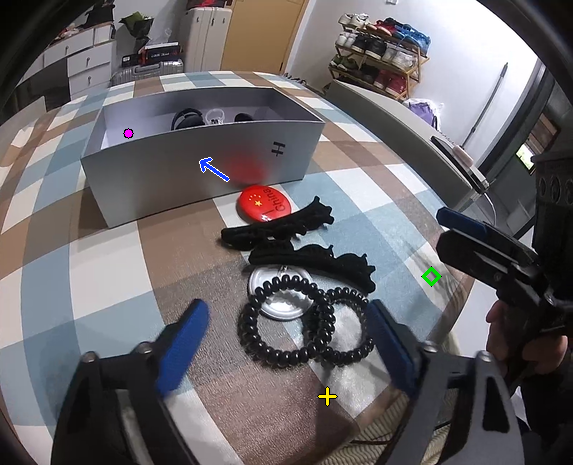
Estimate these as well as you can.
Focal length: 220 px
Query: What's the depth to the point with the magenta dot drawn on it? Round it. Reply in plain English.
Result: The point with the magenta dot drawn on it lies at roughly 0.15 m from the camera.
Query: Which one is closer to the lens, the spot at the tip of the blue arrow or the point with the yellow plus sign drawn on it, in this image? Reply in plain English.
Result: Depth-wise, of the spot at the tip of the blue arrow and the point with the yellow plus sign drawn on it, the nearer is the point with the yellow plus sign drawn on it.
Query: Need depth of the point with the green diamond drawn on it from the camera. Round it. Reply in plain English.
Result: The range from the camera to the point with the green diamond drawn on it is 0.18 m.
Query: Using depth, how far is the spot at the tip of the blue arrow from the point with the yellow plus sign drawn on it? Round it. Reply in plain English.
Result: Straight-line distance, the spot at the tip of the blue arrow to the point with the yellow plus sign drawn on it: 0.17 m.
